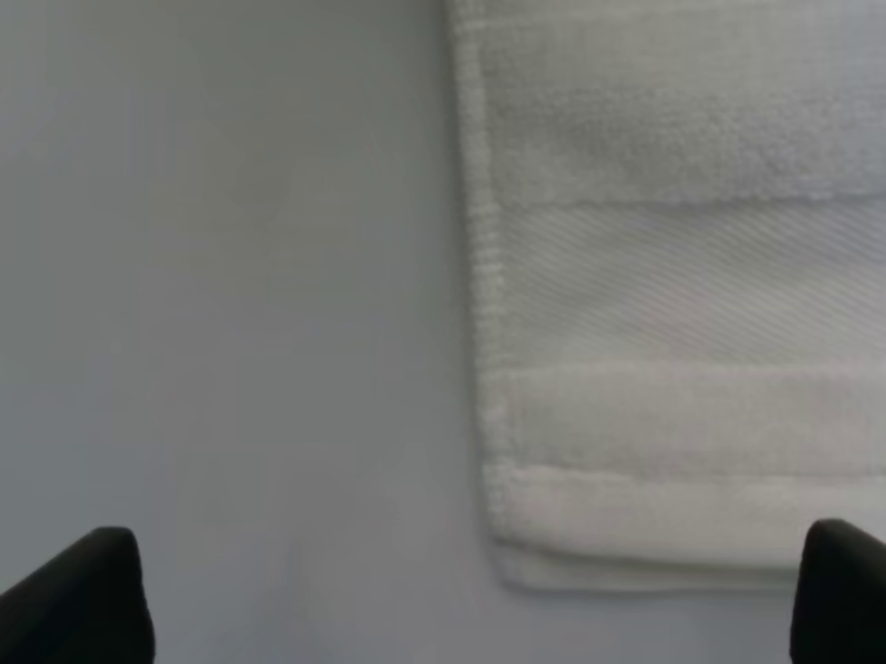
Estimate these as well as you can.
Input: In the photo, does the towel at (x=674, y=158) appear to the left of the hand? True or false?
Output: False.
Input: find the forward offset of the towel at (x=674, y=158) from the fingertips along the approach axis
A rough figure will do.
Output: 4 cm from the fingertips.
